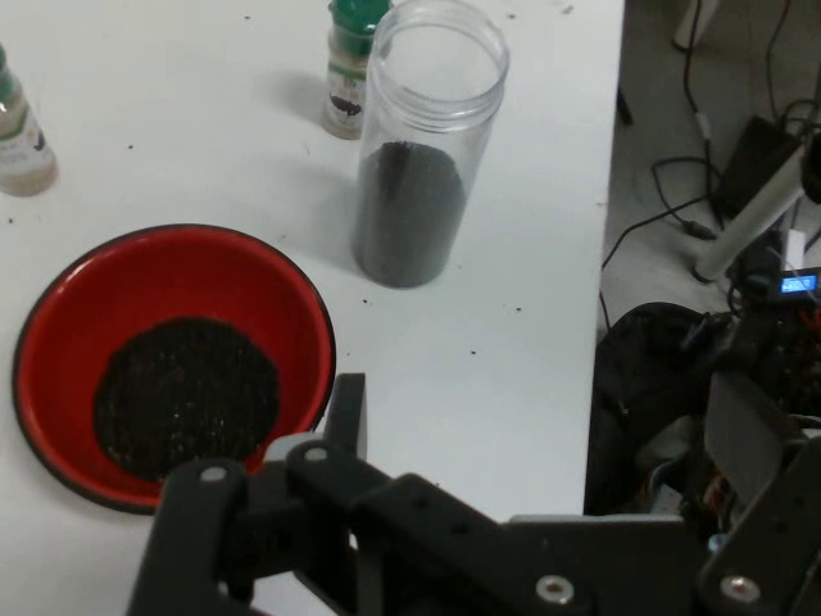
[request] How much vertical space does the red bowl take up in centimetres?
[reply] 6.0
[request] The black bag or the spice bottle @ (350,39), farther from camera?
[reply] black bag
